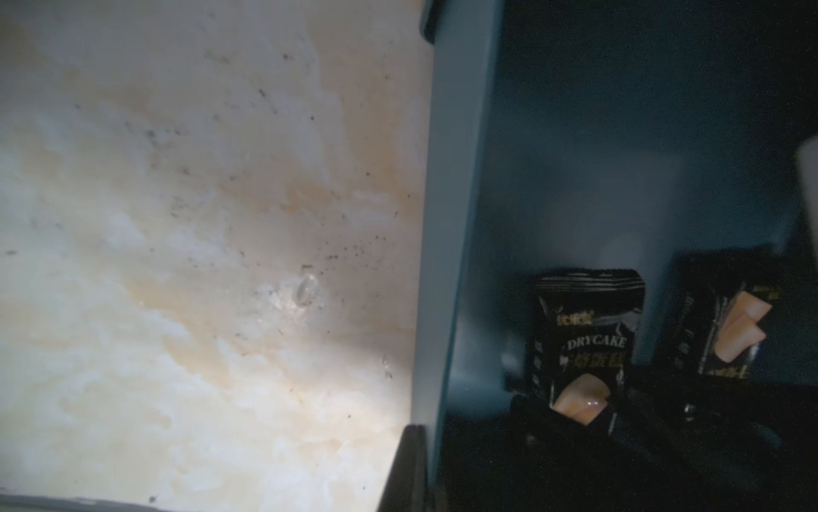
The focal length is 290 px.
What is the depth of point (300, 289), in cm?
10.8
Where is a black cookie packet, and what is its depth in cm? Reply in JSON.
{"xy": [589, 303], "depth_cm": 11.5}
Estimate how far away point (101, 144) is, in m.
0.085
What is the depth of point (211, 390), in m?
0.112
